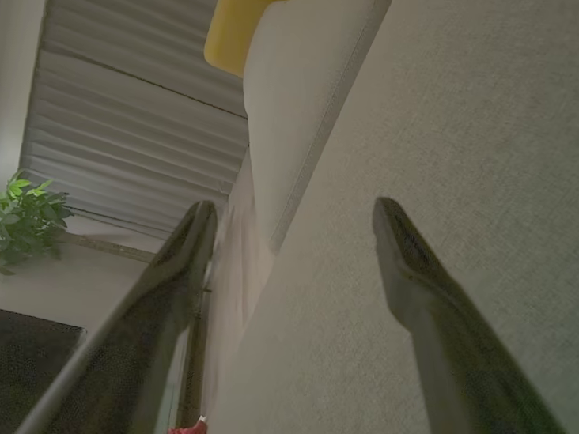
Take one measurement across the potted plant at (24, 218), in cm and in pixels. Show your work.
Actual span: about 76.3 cm
Opposite edges: (8, 275), (34, 187)
Span in the image = sqrt((34 - 8)^2 + (275 - 187)^2) = 92 px
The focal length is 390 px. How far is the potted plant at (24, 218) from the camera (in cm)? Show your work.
Distance = focal length * actual span / span in the image = 390 * 76.3 / 92 = 323.4 cm
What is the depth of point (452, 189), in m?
0.21
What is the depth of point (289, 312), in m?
0.37
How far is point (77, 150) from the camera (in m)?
3.92
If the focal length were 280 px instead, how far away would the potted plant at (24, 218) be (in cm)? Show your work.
Distance = focal length * actual span / span in the image = 280 * 76.3 / 92 = 232.2 cm
